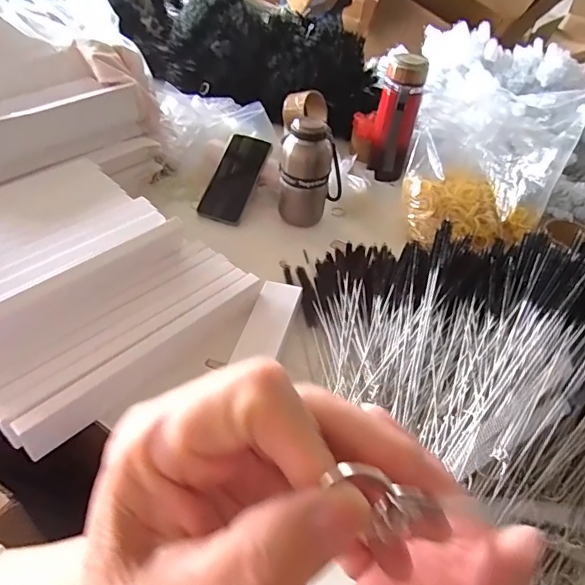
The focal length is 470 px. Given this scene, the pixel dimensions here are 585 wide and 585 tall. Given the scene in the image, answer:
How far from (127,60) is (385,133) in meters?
0.454

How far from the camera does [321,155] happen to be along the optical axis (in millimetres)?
693

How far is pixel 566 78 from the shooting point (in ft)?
2.769

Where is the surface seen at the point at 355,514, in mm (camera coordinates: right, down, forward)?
(18, 63, 135)

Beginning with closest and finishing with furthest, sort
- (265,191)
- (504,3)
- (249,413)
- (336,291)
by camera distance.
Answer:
(249,413)
(336,291)
(265,191)
(504,3)

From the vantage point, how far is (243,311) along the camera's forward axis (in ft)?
1.996

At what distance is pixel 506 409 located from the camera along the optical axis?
444 mm

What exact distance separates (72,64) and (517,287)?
75.1 cm

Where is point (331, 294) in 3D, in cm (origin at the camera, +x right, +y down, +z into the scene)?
(5.1, 0.3, 62.4)

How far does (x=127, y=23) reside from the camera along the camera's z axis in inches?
43.65

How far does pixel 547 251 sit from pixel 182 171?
23.33 inches

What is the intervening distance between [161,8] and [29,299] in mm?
1144

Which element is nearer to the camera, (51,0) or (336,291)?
(336,291)

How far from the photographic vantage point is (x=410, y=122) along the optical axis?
803mm

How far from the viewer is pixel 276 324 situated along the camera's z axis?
577 mm

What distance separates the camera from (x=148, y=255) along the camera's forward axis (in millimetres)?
577

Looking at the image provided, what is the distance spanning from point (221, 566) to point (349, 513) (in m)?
0.038

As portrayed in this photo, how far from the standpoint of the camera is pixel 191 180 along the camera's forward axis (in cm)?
82.0

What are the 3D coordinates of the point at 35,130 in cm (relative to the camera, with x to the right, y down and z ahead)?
(-34.9, -22.0, 64.3)

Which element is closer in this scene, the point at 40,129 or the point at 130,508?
the point at 130,508

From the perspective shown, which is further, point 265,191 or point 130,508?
point 265,191

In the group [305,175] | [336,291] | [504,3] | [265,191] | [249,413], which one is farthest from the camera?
[504,3]

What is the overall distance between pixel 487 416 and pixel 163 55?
3.332 ft
